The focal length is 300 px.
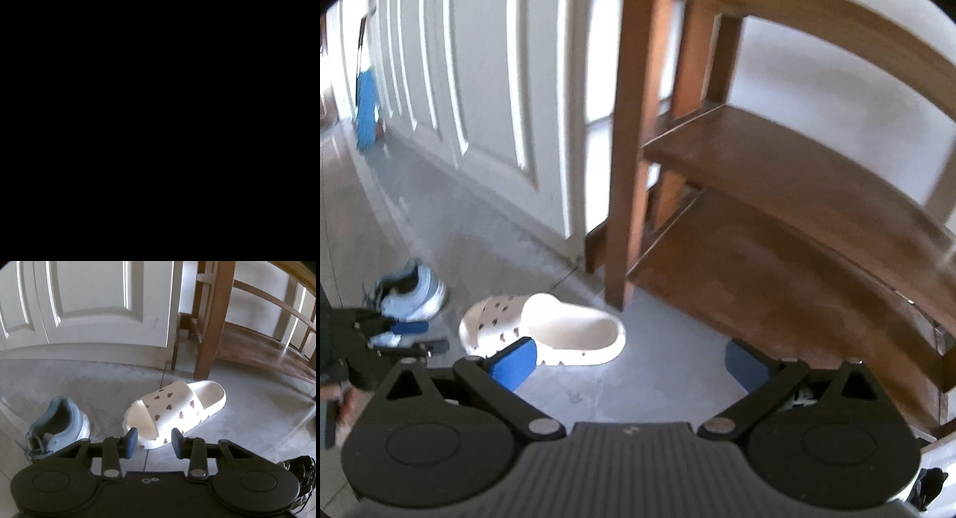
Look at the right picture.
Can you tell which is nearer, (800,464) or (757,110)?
(800,464)

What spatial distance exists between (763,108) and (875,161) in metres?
0.221

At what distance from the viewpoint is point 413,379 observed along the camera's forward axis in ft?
0.214

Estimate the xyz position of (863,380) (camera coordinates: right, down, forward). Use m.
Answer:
(0.066, 0.031, 0.065)

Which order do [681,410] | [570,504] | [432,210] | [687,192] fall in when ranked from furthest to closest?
[432,210]
[687,192]
[681,410]
[570,504]

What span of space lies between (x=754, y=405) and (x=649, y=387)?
0.267 m

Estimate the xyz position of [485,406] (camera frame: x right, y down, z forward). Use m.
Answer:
(-0.038, 0.033, 0.062)

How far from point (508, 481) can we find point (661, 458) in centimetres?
2.8

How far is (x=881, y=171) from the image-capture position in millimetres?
365

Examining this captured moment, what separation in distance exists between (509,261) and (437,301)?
128mm

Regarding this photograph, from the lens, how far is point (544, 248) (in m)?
0.447

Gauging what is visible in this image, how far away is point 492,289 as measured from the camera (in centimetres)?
38.8

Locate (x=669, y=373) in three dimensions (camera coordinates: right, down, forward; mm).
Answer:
(36, 114, 324)

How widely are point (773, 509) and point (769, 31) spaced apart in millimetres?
554

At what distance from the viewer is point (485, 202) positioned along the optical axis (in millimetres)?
525

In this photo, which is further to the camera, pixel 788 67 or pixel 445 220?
pixel 445 220

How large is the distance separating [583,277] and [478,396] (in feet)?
1.151

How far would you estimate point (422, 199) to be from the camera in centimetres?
54.1

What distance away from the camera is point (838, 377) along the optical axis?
68 mm

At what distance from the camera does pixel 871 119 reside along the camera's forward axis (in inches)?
12.72

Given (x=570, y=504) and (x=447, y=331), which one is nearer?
(x=570, y=504)

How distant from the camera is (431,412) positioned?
0.170 feet

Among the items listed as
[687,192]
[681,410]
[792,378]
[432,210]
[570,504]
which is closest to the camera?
[570,504]
